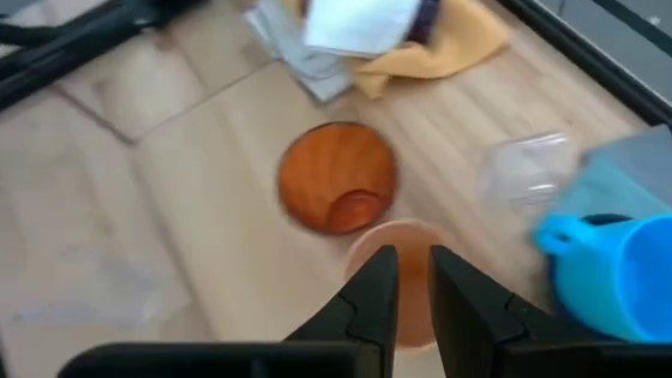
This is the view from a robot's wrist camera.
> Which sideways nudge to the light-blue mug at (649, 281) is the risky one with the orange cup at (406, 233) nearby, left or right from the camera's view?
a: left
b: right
a
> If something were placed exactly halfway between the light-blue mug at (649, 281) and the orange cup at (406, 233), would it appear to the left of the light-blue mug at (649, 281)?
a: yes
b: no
a
